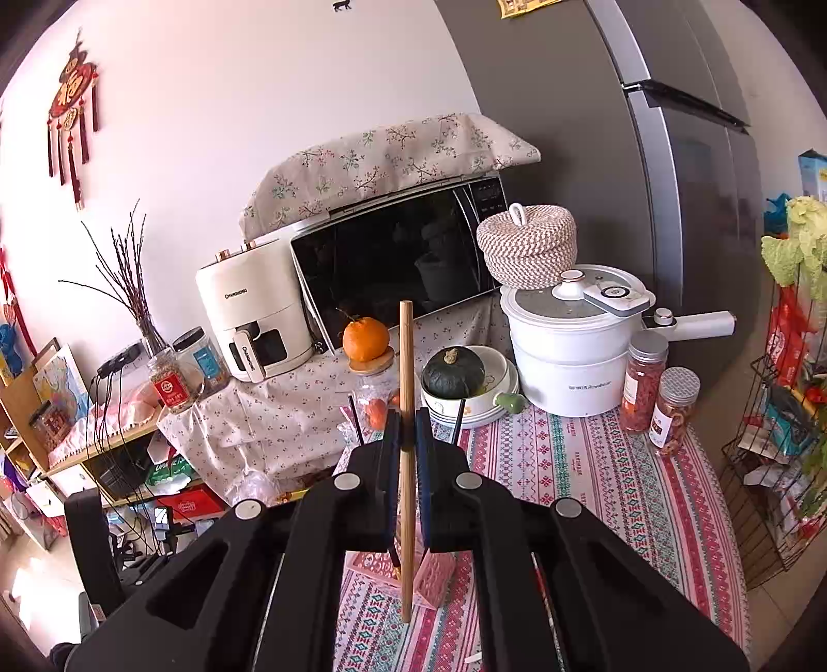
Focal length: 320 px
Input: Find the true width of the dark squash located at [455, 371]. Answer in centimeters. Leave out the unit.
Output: 10.1
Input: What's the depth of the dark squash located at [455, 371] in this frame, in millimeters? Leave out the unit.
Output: 495
